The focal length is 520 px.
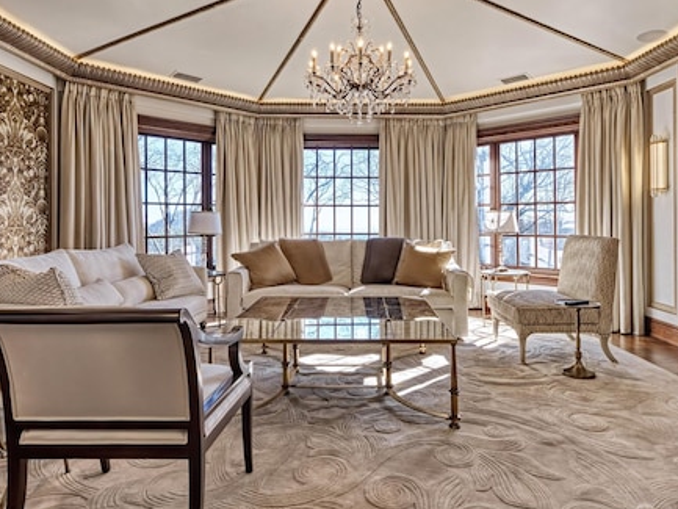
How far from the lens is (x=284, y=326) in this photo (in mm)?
3057

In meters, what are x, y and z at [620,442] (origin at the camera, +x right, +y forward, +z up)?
(1.39, 2.53, -0.92)

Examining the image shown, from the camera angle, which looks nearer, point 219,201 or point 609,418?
point 609,418

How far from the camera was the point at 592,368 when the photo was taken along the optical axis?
3.83m

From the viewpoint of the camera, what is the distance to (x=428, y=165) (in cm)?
634

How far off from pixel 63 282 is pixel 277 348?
2.13 meters

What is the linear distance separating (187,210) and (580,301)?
4327mm

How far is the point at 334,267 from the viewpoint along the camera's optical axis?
5.38 meters

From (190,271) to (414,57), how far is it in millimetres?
2848

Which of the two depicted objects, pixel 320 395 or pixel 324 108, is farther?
pixel 324 108

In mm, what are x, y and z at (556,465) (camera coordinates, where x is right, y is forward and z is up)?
(971, 2307, -938)

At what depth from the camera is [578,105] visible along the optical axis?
5.43 m

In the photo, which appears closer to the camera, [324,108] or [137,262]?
[137,262]

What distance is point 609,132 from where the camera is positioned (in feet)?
16.6

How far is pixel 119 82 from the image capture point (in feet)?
16.8

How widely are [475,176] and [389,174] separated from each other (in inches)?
41.4

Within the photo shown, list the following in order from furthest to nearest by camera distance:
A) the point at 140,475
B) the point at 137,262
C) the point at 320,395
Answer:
the point at 137,262 → the point at 320,395 → the point at 140,475

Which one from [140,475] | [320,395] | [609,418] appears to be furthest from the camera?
[320,395]

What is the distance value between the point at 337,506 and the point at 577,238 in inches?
133

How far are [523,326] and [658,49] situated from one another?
269 cm

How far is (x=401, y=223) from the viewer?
6.43 metres

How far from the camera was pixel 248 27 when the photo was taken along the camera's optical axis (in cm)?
407

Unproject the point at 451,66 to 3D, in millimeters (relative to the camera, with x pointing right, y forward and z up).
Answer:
(1115, 4981, 1857)
